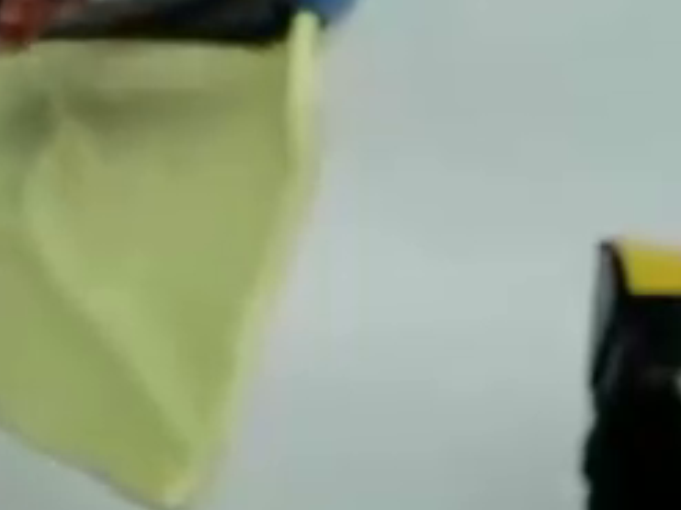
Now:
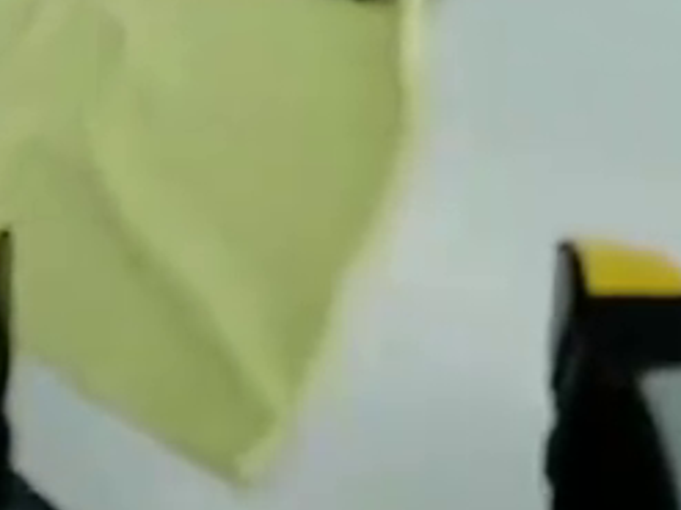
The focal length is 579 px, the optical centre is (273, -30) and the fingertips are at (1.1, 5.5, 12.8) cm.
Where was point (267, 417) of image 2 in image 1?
[185, 448]
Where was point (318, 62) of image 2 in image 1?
[218, 113]
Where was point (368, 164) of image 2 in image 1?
[264, 204]
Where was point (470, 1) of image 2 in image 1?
[360, 33]
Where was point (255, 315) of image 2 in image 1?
[169, 353]
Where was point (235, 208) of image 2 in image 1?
[149, 258]
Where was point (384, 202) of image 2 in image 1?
[281, 238]
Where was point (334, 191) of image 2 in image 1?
[235, 233]
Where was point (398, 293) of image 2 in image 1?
[299, 321]
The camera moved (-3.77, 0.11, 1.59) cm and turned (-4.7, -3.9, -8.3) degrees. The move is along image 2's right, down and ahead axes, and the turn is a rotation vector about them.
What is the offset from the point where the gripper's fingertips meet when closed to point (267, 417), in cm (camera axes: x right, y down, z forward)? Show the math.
Same point in image 1: (185, 448)
Lens distortion: too large to triangulate
Depth ≈ 14.0 cm
Right of the camera ≈ -0.2 cm
Down from the camera ≈ 13.8 cm
Offset = (right, down, depth) - fingertips = (-0.2, 13.8, 14.0) - (1.1, 5.5, 12.8) = (-1.3, 8.3, 1.2) cm
Would closing now pinch that exact spot? no
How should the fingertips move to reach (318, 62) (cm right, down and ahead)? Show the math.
Same point in image 1: (218, 113)
Lens distortion: small
Corrected for the turn = (218, 113) rotated by (4.7, 3.9, 8.3) degrees = (242, 57)
Shift in x = 242 - 318 = -76 px
Pixels from centre = 242 - 273 = -31 px
Depth = (focal length × move right - pixels from centre × move ahead) / shift = (579 × (-3.77) - (-31) × 1.59) / (-76) = (-2182.83 - (-49.29)) / (-76) = -2133.54 / (-76) = 28.1 cm
Right of the camera = (x - centre x) × depth / focal length = (318 - 273) × 28.1 / 579 = 2.2 cm
Down from the camera = (y - centre y) × depth / focal length = (62 - (-30)) × 28.1 / 579 = 4.5 cm
Offset = (right, down, depth) - fingertips = (2.2, 4.5, 28.1) - (1.1, 5.5, 12.8) = (1.1, -1.0, 15.3) cm
Would closing now pinch that exact spot? no
